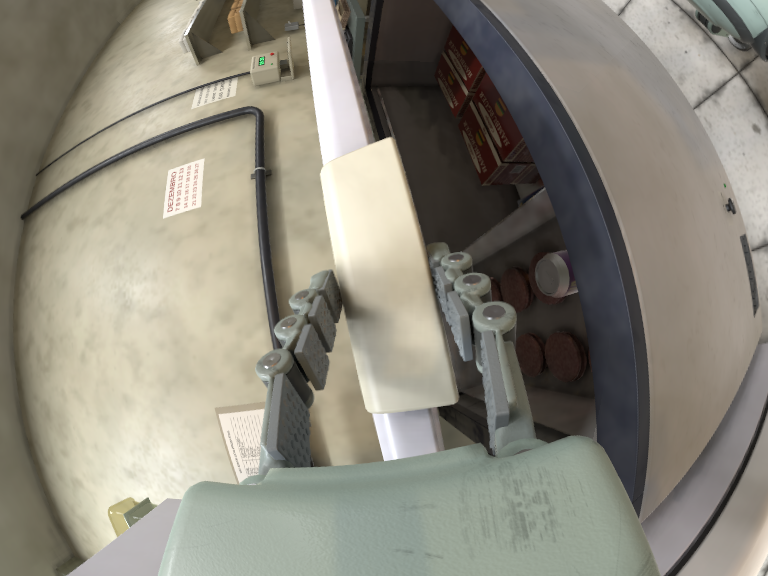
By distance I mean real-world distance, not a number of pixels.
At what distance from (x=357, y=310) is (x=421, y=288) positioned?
35 millimetres

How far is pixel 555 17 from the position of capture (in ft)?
0.923

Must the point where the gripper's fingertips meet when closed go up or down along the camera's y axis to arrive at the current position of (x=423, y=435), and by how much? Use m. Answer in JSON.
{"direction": "down", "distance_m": 0.089}

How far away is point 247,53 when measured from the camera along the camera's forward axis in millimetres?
1210

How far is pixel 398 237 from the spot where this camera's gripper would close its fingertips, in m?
0.028

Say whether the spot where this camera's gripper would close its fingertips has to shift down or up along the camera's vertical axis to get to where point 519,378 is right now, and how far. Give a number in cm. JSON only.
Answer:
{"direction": "down", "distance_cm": 2.4}

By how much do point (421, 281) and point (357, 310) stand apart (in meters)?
0.036

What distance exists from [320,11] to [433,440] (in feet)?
1.413

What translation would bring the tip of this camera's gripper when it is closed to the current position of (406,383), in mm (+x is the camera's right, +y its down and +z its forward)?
(12, 47, -11)

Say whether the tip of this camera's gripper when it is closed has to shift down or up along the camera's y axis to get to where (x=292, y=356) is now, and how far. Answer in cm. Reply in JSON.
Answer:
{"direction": "down", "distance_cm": 2.6}

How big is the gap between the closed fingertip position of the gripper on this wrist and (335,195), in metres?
0.061

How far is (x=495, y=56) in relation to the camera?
25.7 centimetres

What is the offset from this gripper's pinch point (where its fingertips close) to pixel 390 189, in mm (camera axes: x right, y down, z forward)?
(4, -53, -2)

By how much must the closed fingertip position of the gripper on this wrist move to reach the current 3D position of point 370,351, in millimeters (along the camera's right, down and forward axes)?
(-6, 31, -4)

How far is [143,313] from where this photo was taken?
880 millimetres

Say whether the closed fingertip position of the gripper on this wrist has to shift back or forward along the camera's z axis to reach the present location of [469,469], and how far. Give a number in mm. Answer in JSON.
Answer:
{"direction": "back", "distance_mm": 112}

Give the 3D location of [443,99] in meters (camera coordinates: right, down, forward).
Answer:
(0.241, -0.762, 0.983)

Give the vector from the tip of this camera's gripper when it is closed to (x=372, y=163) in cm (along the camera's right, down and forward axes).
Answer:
(-0.6, -7.1, 0.3)

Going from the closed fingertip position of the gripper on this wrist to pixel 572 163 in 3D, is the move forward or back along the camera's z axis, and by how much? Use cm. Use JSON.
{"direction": "forward", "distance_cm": 6.4}

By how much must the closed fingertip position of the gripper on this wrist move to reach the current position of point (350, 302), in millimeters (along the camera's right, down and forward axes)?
(-17, 7, 2)
